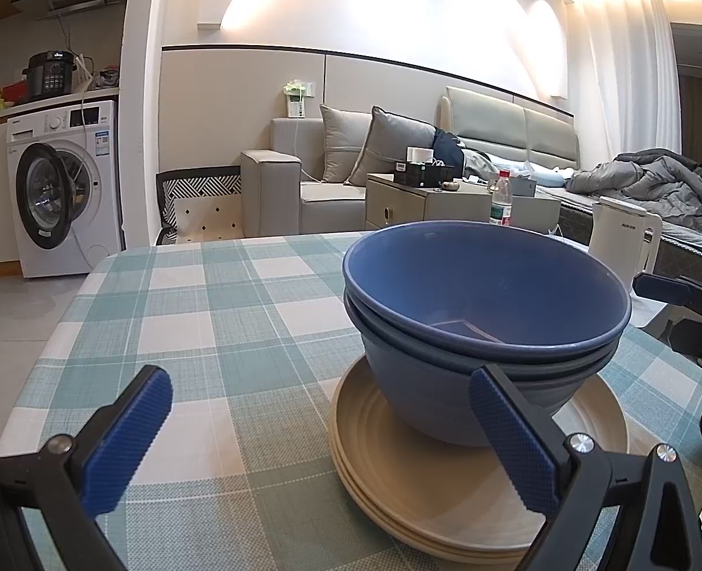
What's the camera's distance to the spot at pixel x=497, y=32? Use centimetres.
In this image, the depth of the spot at pixel x=497, y=32 is roughly 235.6 cm.
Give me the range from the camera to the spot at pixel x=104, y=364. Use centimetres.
The spot at pixel x=104, y=364 appears at a camera distance of 25.3 cm.
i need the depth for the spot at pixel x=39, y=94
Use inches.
The depth of the spot at pixel x=39, y=94 is 47.1 in.
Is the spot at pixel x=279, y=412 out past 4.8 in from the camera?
Yes
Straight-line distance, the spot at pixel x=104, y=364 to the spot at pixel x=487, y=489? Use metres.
The actual distance between the spot at pixel x=104, y=364 and the spot at pixel x=487, y=489 is close to 0.312 m.
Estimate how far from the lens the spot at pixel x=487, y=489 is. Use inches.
The estimated depth of the spot at pixel x=487, y=489 from the camera is 7.0 in.
